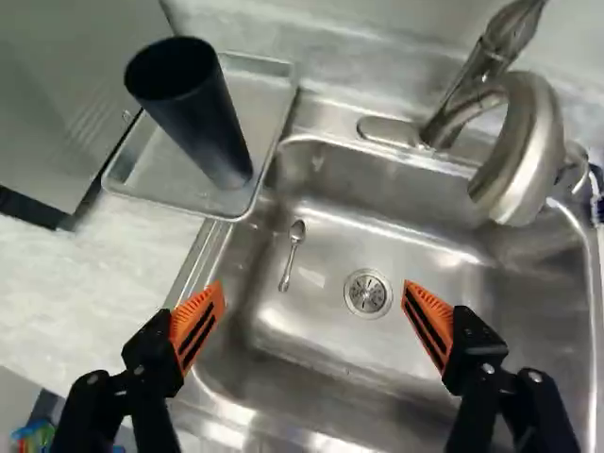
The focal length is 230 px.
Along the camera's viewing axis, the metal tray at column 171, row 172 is 36.0cm out.
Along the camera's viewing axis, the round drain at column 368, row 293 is 52.5cm out.
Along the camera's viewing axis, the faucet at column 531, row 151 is 14.8cm out.
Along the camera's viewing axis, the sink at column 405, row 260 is 54.2cm out.
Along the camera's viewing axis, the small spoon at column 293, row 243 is 54.4cm out.
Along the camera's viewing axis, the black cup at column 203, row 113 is 21.4cm out.
